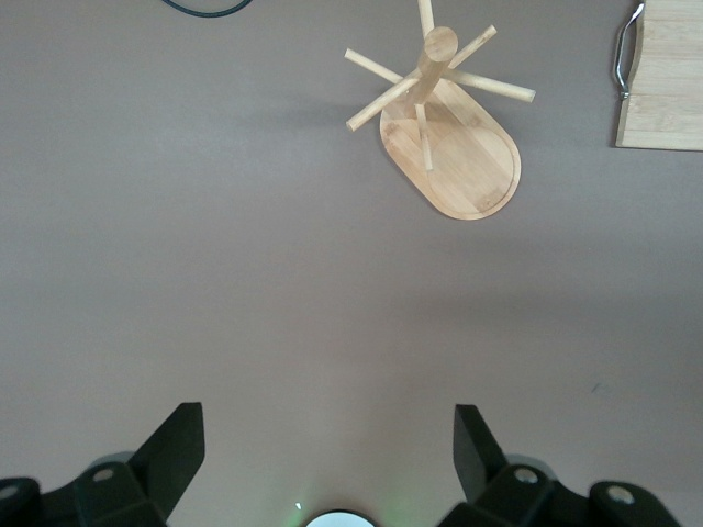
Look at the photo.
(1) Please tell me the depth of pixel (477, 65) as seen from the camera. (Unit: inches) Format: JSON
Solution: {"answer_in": 22.6}
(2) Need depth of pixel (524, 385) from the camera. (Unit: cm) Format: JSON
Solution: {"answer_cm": 65.7}
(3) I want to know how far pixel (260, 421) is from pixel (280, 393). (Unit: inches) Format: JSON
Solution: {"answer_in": 2.4}
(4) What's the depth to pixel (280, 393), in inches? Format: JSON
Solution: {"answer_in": 26.7}
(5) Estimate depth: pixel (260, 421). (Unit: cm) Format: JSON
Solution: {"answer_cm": 68.9}
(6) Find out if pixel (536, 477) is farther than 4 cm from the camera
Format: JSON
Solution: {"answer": true}
